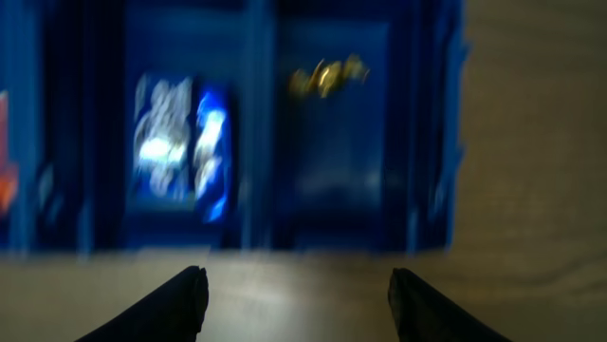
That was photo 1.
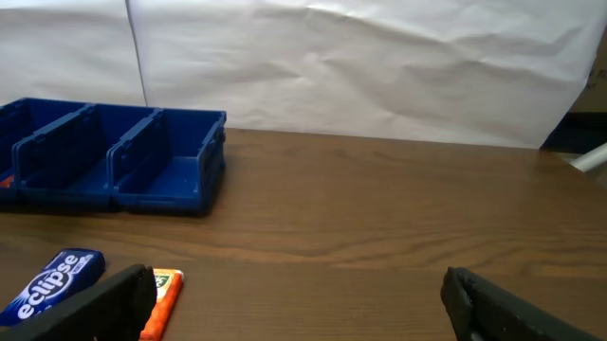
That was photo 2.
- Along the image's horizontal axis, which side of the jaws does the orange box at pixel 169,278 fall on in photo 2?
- Left
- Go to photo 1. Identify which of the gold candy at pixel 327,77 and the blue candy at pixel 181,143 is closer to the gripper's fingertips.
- The blue candy
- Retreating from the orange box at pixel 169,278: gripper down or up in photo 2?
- Up
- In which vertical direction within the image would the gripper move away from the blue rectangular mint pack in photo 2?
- Up
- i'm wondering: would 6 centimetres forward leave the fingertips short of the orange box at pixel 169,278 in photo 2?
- Yes
